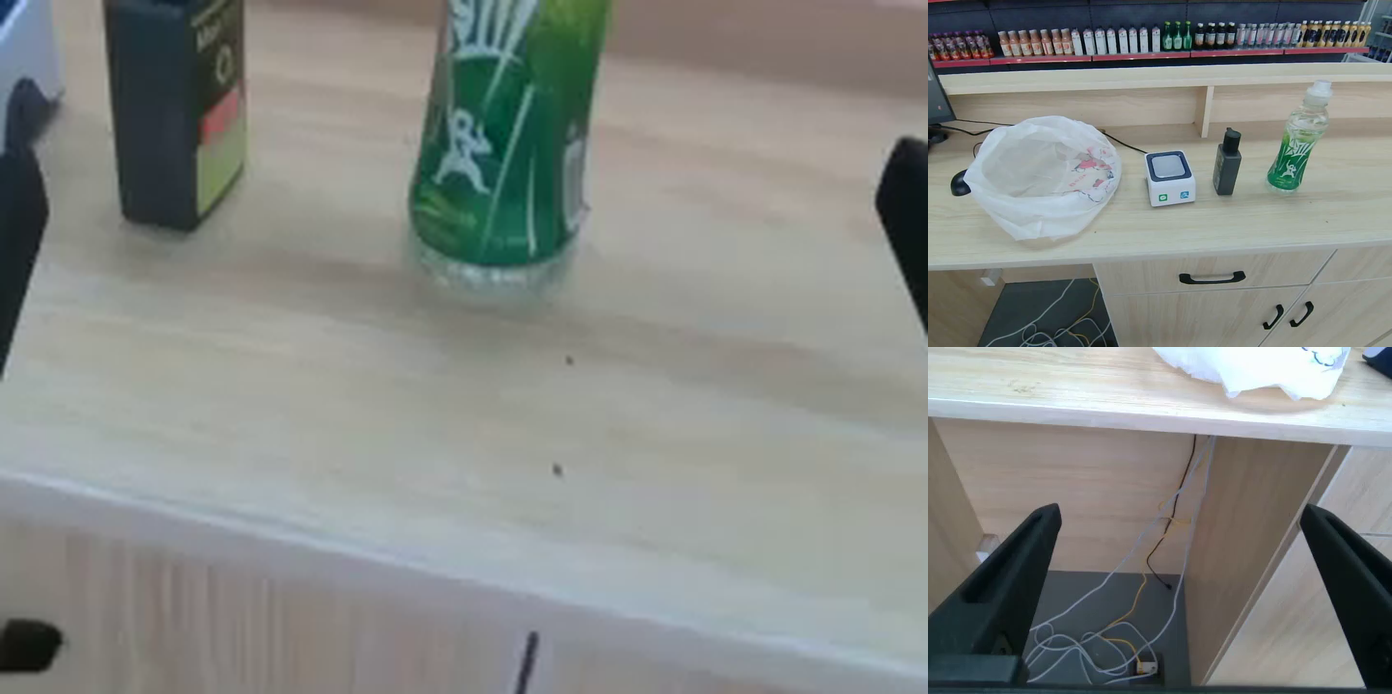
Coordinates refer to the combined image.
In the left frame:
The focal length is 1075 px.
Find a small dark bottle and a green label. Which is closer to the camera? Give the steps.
Small dark bottle: at (176, 60), depth: about 40.9 cm
Green label: at (518, 7), depth: about 35.2 cm
Compare the depths: 35.2 < 40.9
Closer to the camera: green label
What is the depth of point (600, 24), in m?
0.37
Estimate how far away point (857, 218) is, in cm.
50.1
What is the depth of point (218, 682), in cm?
38.3
